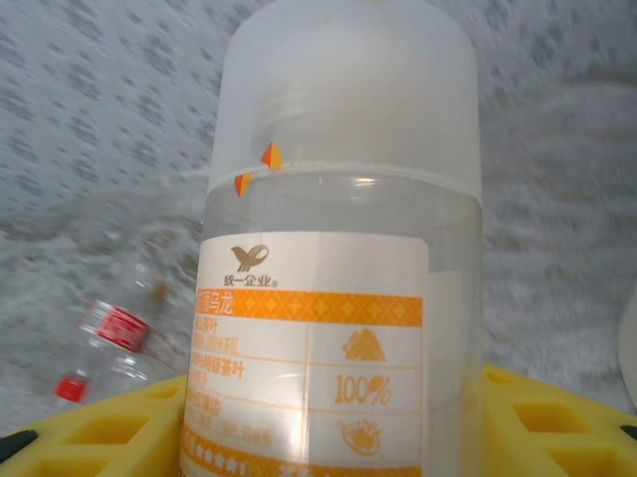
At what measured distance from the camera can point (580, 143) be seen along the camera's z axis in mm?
416

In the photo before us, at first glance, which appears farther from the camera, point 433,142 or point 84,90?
point 84,90

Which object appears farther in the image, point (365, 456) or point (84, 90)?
point (84, 90)

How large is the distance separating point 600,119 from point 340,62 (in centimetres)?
48.2

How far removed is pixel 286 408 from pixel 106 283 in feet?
1.74

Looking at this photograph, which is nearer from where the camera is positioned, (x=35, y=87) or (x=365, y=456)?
(x=365, y=456)

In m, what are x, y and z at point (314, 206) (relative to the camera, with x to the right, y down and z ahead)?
(-0.001, -0.005, 0.062)

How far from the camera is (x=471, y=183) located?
73mm

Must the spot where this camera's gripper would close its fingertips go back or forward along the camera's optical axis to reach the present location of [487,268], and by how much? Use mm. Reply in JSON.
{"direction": "forward", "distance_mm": 271}

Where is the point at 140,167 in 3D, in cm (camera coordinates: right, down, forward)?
(-29.1, -11.6, 62.8)

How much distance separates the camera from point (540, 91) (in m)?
0.48

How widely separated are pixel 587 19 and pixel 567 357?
40.1 cm

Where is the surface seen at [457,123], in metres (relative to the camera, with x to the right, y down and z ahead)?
(0.026, -0.022, 0.074)

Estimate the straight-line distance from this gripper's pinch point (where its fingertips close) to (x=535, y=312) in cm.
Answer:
29.9

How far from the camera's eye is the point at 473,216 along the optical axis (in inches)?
2.80

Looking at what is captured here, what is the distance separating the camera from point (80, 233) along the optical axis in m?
0.59

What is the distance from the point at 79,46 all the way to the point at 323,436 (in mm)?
577

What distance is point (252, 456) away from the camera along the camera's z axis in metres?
0.06

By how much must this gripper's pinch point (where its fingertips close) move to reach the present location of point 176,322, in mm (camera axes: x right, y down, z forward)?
(-162, 59, 342)

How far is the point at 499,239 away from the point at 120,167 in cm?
56.9

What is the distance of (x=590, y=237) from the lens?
35.2 cm

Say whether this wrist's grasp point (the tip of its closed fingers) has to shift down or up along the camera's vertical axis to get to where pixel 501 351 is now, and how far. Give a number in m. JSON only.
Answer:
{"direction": "down", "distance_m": 0.057}

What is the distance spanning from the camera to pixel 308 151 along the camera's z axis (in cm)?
6.5

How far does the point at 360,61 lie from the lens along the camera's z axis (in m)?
0.07

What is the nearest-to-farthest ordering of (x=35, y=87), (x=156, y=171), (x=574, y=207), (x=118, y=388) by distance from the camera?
(x=574, y=207) < (x=118, y=388) < (x=35, y=87) < (x=156, y=171)

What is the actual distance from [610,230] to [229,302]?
15.80 inches

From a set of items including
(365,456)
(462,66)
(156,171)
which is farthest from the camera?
(156,171)
